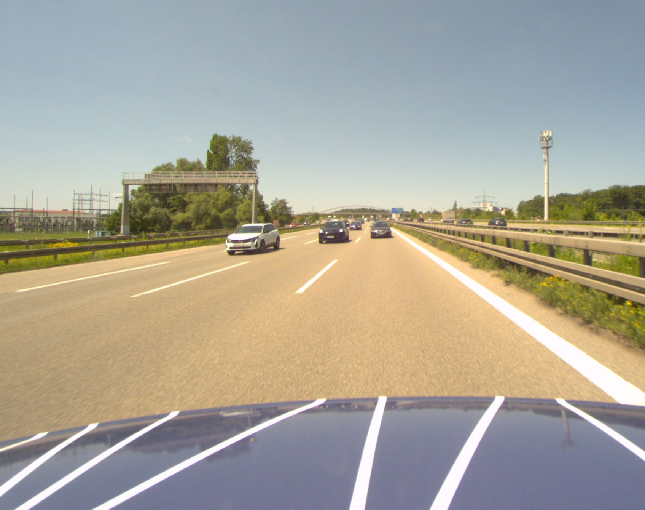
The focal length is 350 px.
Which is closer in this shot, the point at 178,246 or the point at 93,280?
the point at 93,280

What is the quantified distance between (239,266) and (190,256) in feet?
25.2

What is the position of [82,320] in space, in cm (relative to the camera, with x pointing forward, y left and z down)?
(749, 434, 117)

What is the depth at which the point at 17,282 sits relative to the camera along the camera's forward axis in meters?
13.7

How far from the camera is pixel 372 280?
951cm

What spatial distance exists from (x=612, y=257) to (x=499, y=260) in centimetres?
537

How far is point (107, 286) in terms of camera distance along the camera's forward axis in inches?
457

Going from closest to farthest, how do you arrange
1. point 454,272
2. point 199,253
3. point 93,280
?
point 454,272 → point 93,280 → point 199,253

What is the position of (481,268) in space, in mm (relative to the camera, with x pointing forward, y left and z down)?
(9619, -4735, 423)

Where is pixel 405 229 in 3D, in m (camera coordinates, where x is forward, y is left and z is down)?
(39.10, -9.85, -2.92)

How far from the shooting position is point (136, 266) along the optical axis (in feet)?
56.3

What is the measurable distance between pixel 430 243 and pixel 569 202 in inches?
2108

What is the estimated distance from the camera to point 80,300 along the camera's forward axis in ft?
31.4

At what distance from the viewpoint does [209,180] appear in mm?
47119

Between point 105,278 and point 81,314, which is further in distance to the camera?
point 105,278

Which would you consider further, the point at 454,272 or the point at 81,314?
the point at 454,272

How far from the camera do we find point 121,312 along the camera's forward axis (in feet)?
25.9

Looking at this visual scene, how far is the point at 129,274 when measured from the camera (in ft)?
46.2

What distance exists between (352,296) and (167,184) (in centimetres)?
4750

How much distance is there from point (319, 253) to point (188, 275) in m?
7.26

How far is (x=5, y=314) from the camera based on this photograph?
8.53 metres

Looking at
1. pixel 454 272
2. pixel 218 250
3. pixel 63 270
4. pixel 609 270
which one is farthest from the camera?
pixel 218 250

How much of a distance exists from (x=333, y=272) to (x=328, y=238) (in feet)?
44.1
